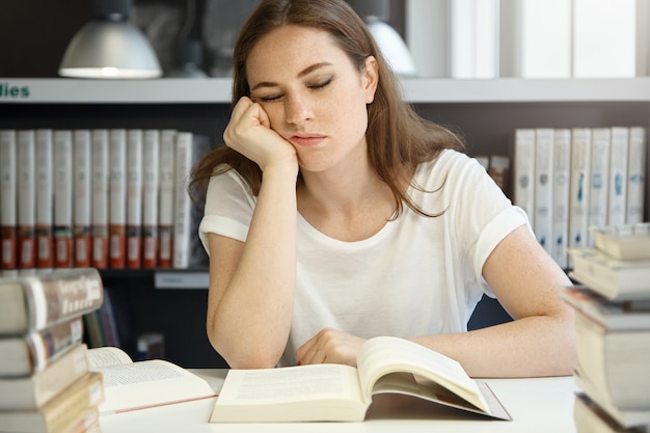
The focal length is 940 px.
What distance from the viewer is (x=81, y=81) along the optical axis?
2410 millimetres

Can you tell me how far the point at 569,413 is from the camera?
44.2 inches

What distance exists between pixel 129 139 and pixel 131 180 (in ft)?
0.36

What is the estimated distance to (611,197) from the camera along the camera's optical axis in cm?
246

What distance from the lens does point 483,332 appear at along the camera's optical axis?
1.39m

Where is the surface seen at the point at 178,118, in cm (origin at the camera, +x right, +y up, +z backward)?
(-43, 29, -278)

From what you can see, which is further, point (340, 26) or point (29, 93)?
point (29, 93)

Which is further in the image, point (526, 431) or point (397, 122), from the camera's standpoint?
point (397, 122)

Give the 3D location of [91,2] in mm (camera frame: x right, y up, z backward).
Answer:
(-615, 565, -2477)

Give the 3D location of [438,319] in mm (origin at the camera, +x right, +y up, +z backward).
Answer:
(209, -189, -1722)

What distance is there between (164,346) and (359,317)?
50.7 inches

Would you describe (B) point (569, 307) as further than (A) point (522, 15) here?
No

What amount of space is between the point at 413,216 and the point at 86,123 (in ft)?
4.55

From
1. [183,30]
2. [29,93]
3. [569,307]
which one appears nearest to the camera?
[569,307]

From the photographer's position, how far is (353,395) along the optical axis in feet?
3.59

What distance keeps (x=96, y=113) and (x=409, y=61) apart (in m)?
0.96

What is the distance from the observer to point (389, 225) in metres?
1.73

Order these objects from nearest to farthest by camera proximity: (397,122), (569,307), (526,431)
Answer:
(526,431), (569,307), (397,122)

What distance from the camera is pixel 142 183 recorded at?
252 cm

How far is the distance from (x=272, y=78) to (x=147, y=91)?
0.87 metres

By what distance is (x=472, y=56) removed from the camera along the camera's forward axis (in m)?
3.09

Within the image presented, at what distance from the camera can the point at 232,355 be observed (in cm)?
149

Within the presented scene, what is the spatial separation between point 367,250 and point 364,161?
180 millimetres
